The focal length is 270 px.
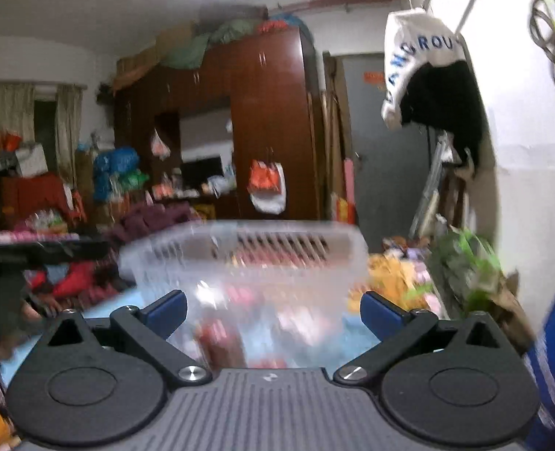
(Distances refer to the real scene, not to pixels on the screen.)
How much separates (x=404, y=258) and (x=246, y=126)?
1.872m

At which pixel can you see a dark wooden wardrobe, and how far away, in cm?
(263,123), 241.5 cm

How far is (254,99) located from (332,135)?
0.837 m

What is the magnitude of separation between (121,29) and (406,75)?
11.925ft

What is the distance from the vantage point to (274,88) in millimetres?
2297

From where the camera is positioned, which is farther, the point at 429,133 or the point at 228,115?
the point at 228,115

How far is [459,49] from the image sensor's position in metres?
0.885

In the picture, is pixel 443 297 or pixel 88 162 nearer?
pixel 443 297

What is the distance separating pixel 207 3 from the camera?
2325 millimetres

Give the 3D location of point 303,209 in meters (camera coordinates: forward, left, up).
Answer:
(2.464, -0.231, 0.142)

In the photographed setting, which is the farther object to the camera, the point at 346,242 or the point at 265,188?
the point at 265,188

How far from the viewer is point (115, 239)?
1041 mm

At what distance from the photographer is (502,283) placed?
0.668 metres

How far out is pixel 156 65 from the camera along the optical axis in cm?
265.7

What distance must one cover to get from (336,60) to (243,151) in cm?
142.1

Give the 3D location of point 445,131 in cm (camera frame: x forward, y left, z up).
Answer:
(97.6, -72.8, 41.0)

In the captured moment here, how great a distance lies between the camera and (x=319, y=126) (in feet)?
8.109

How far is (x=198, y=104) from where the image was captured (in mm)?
2698
